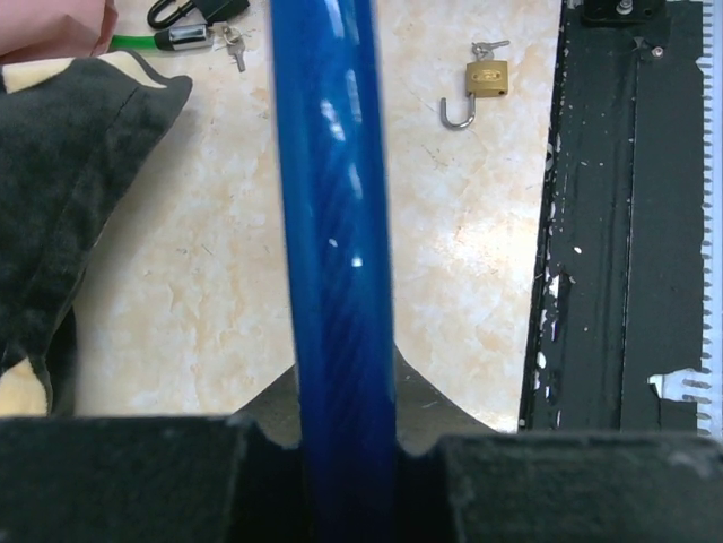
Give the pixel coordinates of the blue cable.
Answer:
(330, 225)

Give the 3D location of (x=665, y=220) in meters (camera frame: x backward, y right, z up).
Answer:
(-0.387, 0.241, 0.041)

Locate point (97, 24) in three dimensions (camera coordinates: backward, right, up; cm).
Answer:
(-46.9, -25.8, 24.1)

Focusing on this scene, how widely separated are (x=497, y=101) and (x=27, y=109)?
0.381m

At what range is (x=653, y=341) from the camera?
1.195 feet

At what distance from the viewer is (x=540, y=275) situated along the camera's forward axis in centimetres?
39.6

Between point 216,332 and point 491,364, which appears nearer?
point 491,364

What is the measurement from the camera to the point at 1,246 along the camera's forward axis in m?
0.324

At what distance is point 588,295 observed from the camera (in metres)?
0.384

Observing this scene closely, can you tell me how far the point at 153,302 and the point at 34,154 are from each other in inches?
6.10

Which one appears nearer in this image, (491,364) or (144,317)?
(491,364)

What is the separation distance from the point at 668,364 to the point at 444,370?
6.39 inches

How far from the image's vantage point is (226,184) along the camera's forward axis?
0.463m

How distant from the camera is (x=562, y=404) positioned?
36.5 centimetres

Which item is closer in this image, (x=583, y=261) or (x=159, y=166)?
(x=583, y=261)

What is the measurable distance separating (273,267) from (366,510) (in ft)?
1.222

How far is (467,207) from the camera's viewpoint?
42.2 cm

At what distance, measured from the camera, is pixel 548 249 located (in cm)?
40.0
